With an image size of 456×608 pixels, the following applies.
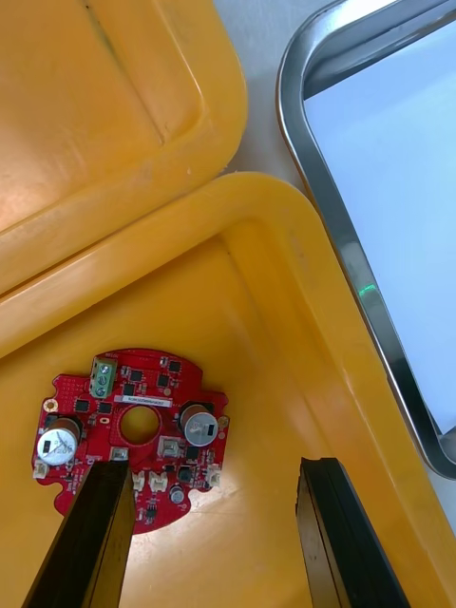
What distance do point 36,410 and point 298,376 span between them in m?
0.132

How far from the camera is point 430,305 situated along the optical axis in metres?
0.216

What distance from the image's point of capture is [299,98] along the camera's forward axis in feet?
0.499

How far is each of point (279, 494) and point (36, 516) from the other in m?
0.131

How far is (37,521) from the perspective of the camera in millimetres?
187

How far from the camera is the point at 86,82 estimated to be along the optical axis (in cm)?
16.0

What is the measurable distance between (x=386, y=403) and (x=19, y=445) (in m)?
0.167

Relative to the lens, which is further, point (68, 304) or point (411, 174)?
point (411, 174)

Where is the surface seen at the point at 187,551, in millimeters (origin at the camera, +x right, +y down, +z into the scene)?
(-18, 145, 209)

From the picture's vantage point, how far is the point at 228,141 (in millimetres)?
112

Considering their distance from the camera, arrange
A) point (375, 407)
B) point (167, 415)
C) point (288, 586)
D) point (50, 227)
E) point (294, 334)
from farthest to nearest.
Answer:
point (288, 586) > point (167, 415) > point (294, 334) > point (375, 407) > point (50, 227)

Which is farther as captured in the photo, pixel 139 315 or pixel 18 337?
pixel 139 315

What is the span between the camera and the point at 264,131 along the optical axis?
0.595 ft

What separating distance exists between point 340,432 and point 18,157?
0.634ft

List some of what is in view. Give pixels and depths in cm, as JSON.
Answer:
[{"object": "round red circuit board", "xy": [133, 432], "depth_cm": 18.4}, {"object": "metal tray", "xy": [328, 199], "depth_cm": 16.3}]

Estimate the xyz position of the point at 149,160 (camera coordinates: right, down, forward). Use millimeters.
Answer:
(-20, -39, 109)

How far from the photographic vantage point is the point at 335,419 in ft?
0.579

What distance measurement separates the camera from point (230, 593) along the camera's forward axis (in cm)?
22.1
